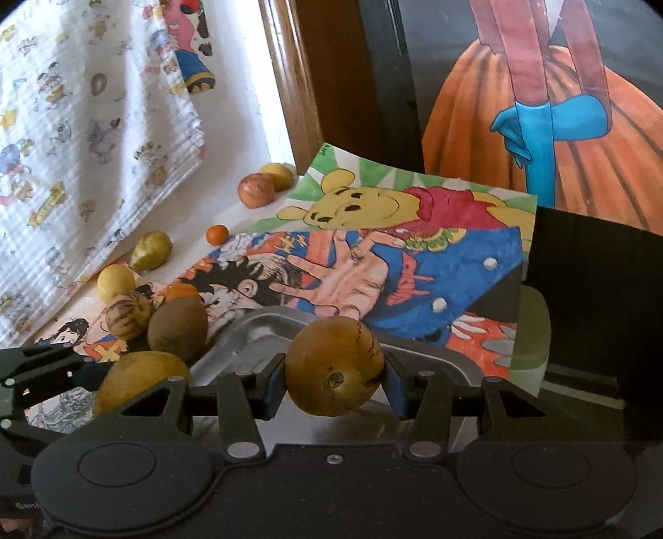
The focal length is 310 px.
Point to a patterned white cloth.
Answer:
[83, 125]

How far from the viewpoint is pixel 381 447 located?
5.7 cm

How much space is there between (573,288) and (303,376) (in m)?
0.744

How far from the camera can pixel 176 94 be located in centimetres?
37.4

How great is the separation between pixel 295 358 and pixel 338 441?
7.1cm

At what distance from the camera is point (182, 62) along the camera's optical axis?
37.6 cm

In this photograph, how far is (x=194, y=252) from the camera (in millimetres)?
423

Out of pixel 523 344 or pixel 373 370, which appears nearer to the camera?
pixel 373 370

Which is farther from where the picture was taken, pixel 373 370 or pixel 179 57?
pixel 179 57

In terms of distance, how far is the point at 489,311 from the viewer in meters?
0.196

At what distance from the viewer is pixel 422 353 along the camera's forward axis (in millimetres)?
182

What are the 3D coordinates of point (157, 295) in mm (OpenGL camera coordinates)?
(-220, -12, -338)

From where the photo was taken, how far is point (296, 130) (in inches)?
20.47

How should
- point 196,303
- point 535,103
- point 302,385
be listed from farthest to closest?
1. point 535,103
2. point 196,303
3. point 302,385

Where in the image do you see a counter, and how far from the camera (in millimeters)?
[185, 219], 483 millimeters

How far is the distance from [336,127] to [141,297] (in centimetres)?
44.9

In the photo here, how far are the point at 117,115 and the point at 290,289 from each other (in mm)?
377

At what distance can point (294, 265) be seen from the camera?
0.318 metres

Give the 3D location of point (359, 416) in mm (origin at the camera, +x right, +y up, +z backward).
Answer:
(14, -77, -170)

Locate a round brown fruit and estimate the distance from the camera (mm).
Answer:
(334, 365), 117 mm
